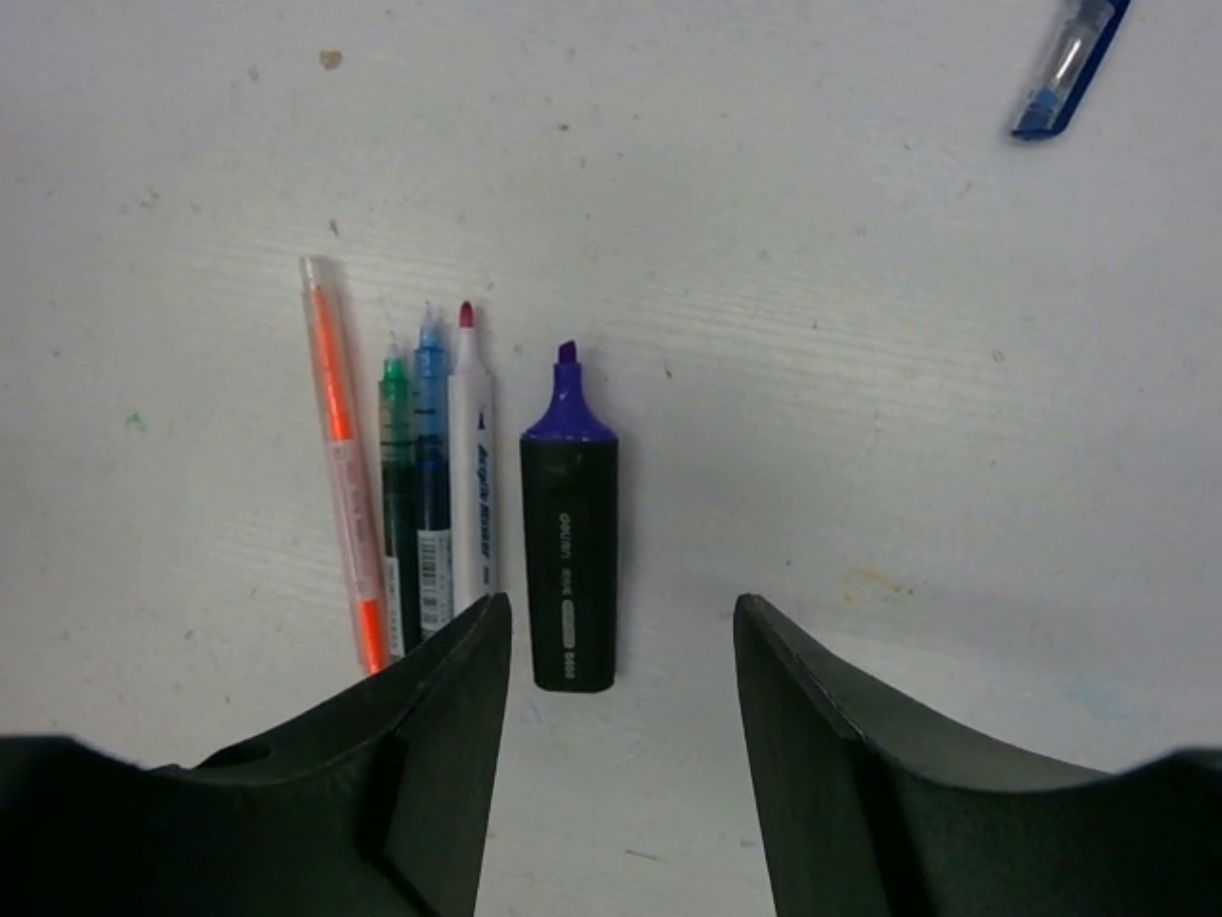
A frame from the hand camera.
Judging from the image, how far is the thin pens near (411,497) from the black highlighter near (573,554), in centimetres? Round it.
Roughly 5 centimetres.
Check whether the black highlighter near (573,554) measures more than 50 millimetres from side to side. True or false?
false
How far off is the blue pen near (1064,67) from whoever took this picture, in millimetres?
The camera is 190 millimetres from the blue pen near (1064,67).
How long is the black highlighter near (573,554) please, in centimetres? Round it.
10 centimetres end to end.
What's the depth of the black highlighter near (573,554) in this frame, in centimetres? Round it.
It's 20 centimetres away.
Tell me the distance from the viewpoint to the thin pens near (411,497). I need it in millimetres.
Close to 217 millimetres.
